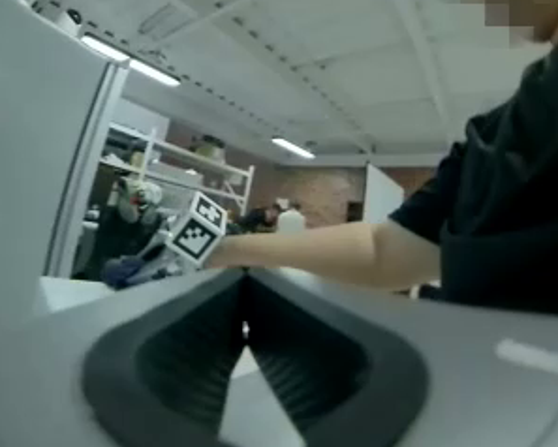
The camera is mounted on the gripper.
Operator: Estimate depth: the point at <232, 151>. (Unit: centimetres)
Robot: 470
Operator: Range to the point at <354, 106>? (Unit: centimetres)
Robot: 361
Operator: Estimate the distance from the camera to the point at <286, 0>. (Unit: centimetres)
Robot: 177
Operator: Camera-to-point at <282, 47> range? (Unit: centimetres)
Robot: 247
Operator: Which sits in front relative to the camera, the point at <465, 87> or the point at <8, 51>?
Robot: point at <8, 51>
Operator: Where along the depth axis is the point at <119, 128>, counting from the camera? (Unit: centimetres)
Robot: 267
